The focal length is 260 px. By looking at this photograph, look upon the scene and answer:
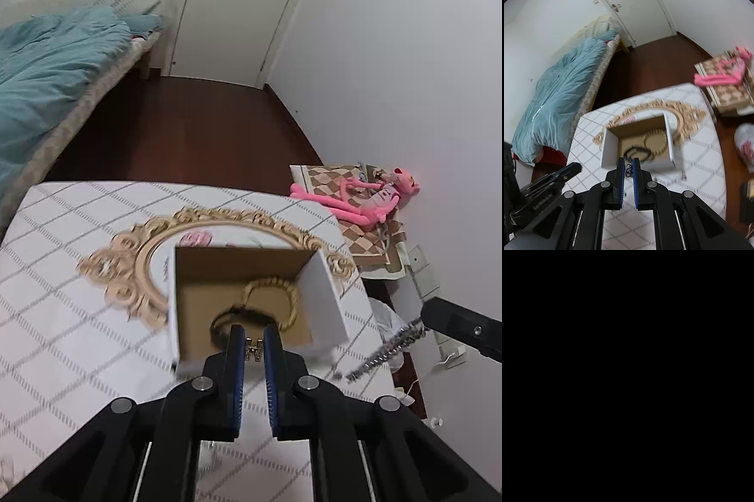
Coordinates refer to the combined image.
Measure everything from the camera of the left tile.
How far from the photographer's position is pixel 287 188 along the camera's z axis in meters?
1.291

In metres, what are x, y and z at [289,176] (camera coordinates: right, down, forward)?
(0.207, -0.399, 1.362)

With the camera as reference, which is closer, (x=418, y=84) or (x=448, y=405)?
(x=448, y=405)

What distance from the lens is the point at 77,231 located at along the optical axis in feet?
1.022

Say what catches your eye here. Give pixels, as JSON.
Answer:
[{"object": "gold H-pendant chain", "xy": [253, 350]}]

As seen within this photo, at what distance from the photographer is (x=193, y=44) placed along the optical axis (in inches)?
64.90

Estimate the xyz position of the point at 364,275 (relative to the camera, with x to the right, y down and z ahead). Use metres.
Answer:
(0.369, 0.079, 0.796)

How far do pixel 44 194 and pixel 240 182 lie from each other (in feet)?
3.139

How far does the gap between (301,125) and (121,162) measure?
1.162 metres

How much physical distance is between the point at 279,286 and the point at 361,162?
0.980 meters

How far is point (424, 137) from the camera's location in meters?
0.734

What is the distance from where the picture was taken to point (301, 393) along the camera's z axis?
7.3 cm

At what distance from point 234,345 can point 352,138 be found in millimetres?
1288

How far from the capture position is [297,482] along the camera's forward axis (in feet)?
0.672

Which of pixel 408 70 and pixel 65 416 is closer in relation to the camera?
pixel 65 416

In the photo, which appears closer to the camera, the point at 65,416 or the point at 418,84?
the point at 65,416

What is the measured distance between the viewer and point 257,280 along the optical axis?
13.51 inches

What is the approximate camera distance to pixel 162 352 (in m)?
0.261
